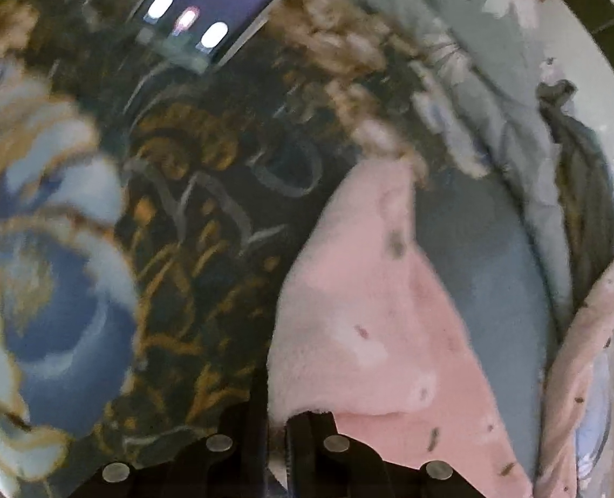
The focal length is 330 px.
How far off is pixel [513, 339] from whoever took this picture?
32.2 centimetres
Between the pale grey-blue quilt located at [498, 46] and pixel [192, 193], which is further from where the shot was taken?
the pale grey-blue quilt located at [498, 46]
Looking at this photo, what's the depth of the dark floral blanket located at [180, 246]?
14.4 centimetres
